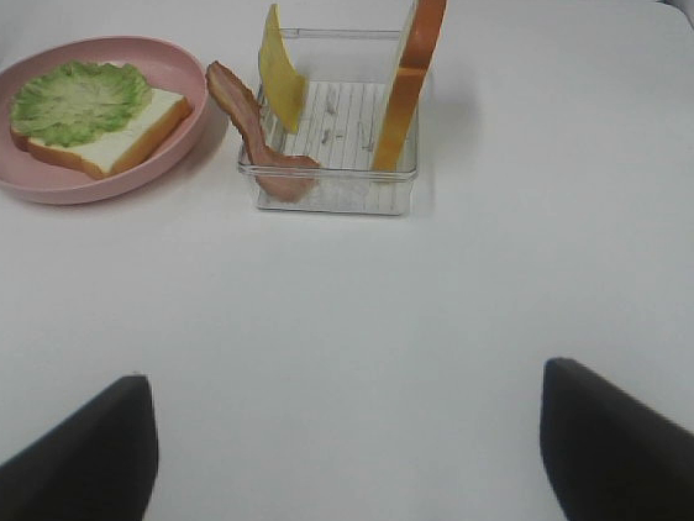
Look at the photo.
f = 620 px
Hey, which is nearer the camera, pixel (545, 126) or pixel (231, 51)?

pixel (545, 126)

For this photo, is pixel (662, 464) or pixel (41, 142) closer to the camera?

pixel (662, 464)

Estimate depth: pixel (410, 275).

approximately 439 millimeters

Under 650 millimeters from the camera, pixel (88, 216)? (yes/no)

yes

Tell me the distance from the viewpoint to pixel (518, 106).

approximately 557 millimeters

